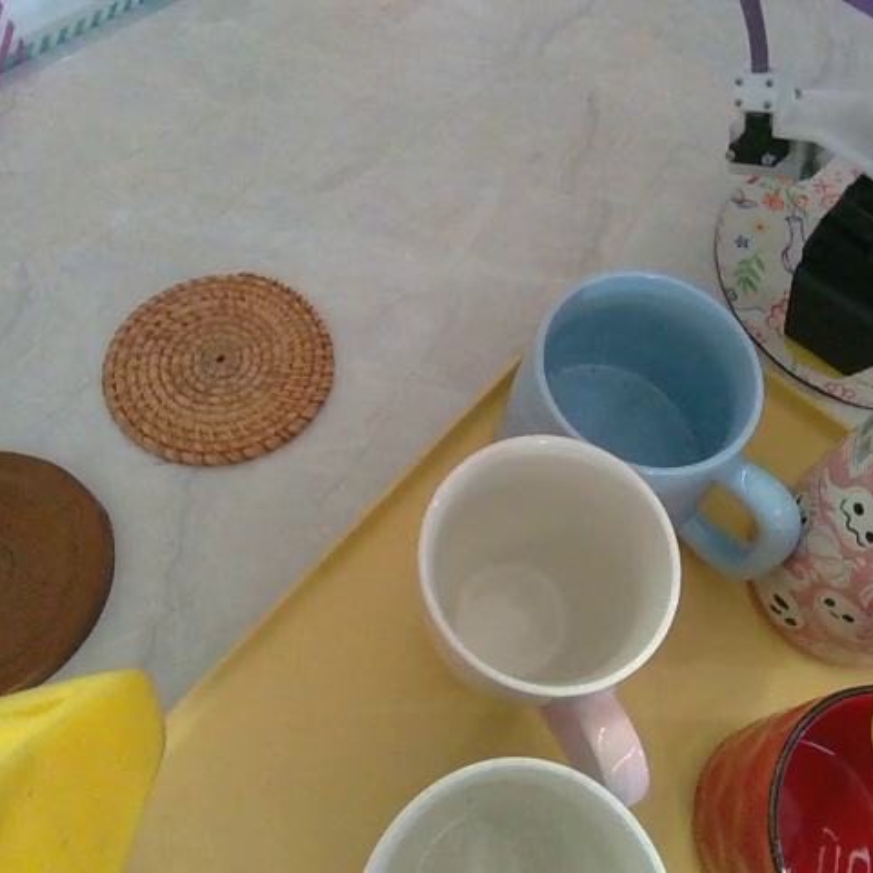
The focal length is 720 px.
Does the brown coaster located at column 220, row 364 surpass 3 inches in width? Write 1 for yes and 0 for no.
1
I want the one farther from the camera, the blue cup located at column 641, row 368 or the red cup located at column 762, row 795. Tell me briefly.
the blue cup
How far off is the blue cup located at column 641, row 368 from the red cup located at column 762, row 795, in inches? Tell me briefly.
Best guess: 7.7 inches.
